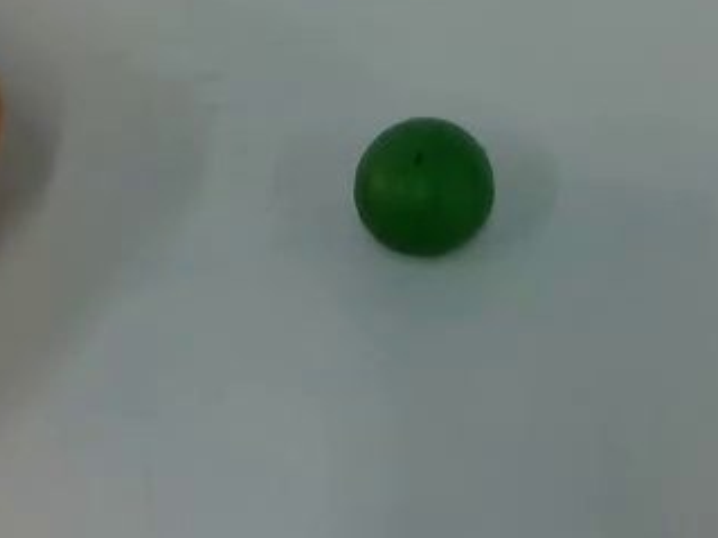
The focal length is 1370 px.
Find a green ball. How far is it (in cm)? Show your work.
Pixel: (426, 185)
Opposite edges: (354, 187), (494, 187)
Size in the image = 494 - 354 = 140 px
Real size ≈ 4.4 cm
Distance from the camera = focal length × real size / size in the image = 1370 × 4.4 / 140 = 43.1 cm
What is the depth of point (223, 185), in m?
0.465
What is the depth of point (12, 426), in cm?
43.0
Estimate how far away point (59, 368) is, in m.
0.438
